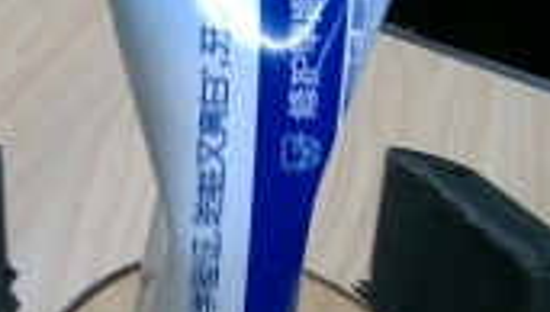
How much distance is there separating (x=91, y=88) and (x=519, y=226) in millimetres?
258

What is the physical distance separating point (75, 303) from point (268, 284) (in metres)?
0.046

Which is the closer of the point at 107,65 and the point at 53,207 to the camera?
the point at 53,207

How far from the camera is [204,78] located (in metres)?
0.084

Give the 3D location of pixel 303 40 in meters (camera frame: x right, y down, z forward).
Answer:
(0.003, -0.014, 0.085)

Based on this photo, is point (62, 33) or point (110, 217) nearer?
point (110, 217)

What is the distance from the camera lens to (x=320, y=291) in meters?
0.143

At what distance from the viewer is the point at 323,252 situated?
289 mm

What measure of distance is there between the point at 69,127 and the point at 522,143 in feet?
0.729

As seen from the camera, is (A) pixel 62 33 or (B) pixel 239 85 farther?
(A) pixel 62 33

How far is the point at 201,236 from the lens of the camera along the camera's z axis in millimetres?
89

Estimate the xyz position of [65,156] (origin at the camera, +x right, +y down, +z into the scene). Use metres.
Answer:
(-0.087, 0.000, 0.281)

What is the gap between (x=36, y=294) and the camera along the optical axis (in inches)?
9.13

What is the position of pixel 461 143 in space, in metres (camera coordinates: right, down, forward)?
(0.087, -0.006, 0.361)

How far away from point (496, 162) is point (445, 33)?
1013mm

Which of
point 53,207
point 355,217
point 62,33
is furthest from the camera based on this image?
point 62,33

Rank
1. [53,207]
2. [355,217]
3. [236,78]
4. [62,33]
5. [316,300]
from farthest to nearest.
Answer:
1. [62,33]
2. [355,217]
3. [53,207]
4. [316,300]
5. [236,78]

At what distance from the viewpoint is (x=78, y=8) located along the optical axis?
0.356 metres

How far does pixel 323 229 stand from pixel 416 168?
203mm

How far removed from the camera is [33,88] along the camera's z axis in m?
0.304

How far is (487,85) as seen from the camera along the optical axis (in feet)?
1.319

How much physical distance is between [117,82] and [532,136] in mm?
208

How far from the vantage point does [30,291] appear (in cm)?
23.2
